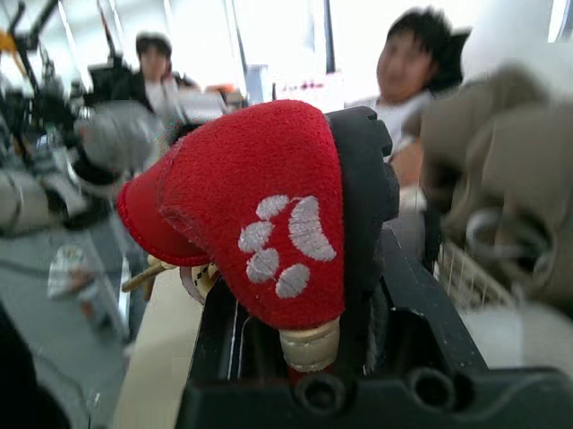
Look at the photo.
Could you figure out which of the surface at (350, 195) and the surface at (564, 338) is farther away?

the surface at (564, 338)

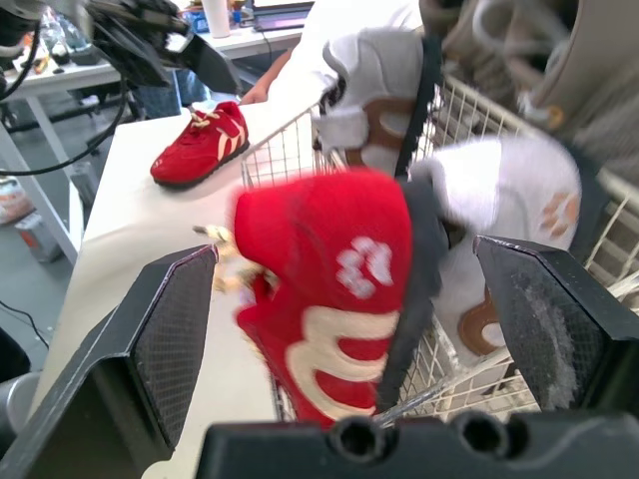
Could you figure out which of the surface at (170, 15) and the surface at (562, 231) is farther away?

the surface at (170, 15)

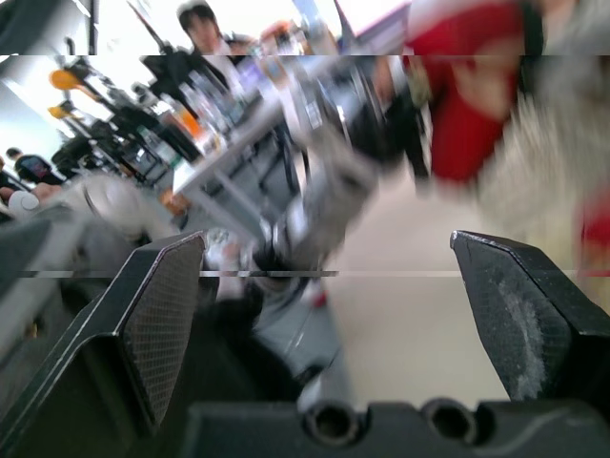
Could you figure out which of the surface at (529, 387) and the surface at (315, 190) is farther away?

the surface at (315, 190)

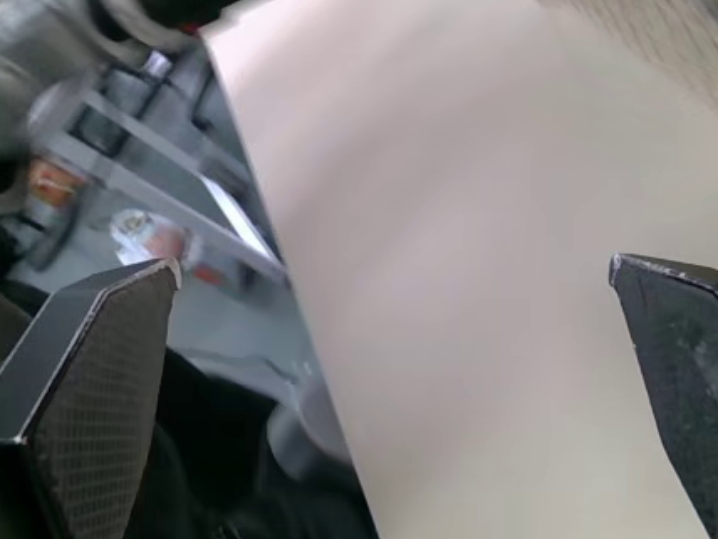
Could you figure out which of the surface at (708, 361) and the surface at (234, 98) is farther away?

the surface at (234, 98)

